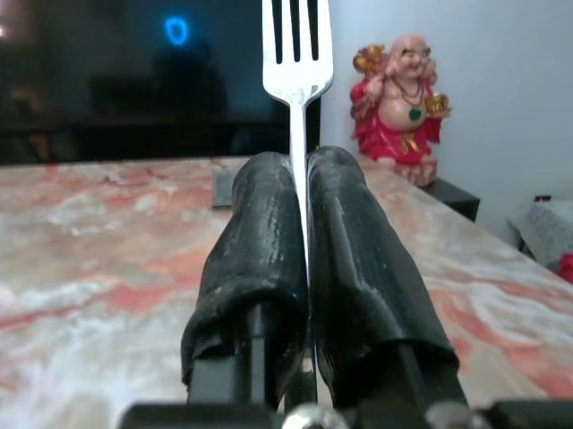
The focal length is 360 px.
The fork seen at (298, 78) — depth in cm? Somewhere near 11.3 cm.
Do you think pixel (370, 63) or pixel (462, 397) is closer to the camera? Pixel (462, 397), it seems.
From pixel (370, 63), how far is the fork seen at (298, 78) in cm? I'd say 111.7 cm.
What's the distance from my viewpoint to pixel (20, 407) in cm? The depth is 24.1 cm.
How far does the camera sit from pixel (437, 374) in cm? About 6.5 cm.
Tell me how far into the scene pixel (54, 239) sits, measured from the camera. (in cm) Roughly 46.0 cm from the viewpoint.
